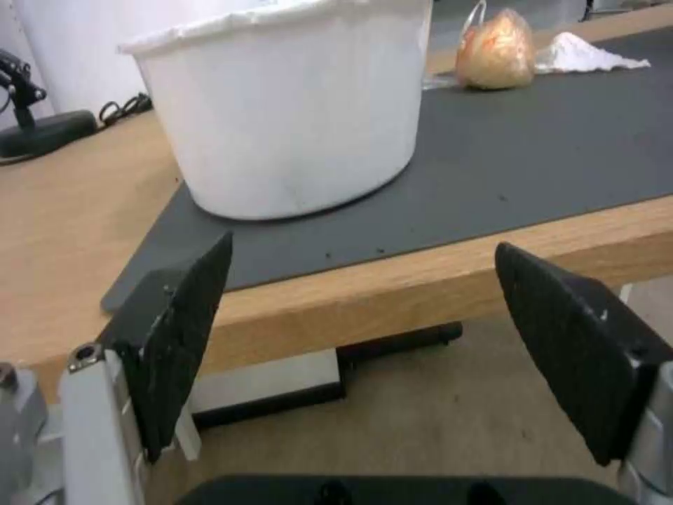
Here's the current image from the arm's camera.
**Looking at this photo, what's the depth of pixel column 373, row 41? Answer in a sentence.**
The picture puts pixel column 373, row 41 at a depth of 0.188 m.

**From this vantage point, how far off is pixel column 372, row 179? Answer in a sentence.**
Relative to the camera, pixel column 372, row 179 sits at a depth of 0.231 m.

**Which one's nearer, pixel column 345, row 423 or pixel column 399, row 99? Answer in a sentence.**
Looking at pixel column 345, row 423 and pixel column 399, row 99, the camera sits closer to pixel column 399, row 99.

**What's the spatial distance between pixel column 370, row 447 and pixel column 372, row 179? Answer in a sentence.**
The segment joining pixel column 370, row 447 and pixel column 372, row 179 has a length of 0.906 m.

